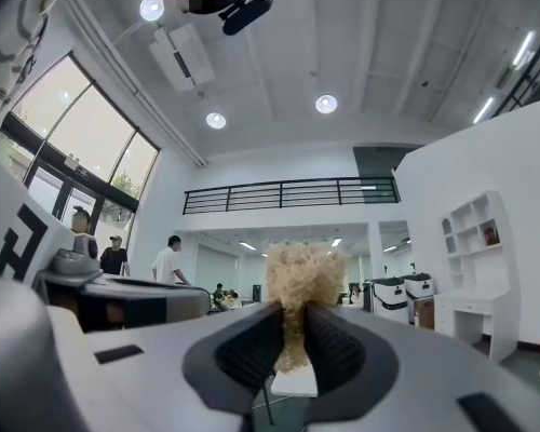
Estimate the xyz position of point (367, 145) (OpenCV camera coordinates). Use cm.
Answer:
(274.5, -208.2, 395.6)

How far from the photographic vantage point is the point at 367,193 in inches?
142.80

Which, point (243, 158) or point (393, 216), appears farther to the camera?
point (243, 158)

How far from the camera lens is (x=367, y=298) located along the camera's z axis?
220.4 centimetres

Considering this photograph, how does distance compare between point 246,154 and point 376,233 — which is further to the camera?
point 246,154

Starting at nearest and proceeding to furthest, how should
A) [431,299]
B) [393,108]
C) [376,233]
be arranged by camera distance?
[431,299]
[376,233]
[393,108]

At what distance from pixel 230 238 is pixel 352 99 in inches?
225.15

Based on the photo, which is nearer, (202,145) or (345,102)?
(345,102)

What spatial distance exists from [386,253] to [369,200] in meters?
4.360

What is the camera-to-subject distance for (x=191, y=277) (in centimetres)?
480.3

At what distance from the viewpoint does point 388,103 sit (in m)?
3.606

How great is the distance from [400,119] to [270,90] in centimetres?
417.8

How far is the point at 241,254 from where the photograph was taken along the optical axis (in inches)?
287.37

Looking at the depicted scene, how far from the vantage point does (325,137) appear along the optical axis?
4173 mm

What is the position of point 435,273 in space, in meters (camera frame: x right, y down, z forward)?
(2.806, 1.002, 1.843)

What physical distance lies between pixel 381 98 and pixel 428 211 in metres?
3.766

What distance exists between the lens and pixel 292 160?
14.648ft

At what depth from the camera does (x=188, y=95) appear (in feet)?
12.560

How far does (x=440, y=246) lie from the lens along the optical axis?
1.804 metres

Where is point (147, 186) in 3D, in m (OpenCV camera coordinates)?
(-3.050, -0.734, 3.643)

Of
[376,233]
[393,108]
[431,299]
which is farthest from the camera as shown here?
[393,108]

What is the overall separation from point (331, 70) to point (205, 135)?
170.13 inches

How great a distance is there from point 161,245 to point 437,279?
19.558 feet
